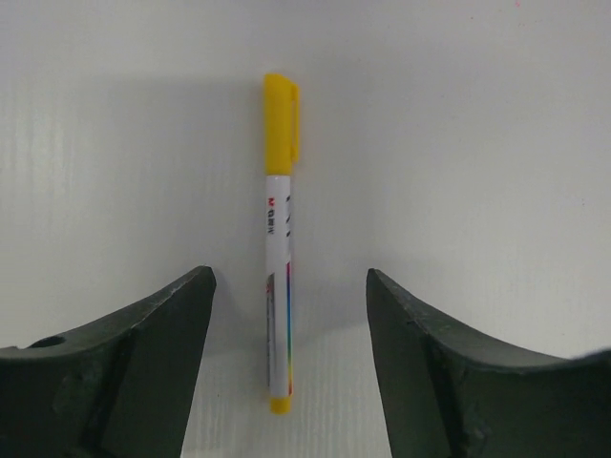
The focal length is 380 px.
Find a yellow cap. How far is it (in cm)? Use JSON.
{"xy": [281, 91], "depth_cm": 15.4}
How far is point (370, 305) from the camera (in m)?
0.13
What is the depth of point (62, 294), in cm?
14.1
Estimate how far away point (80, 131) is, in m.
0.14
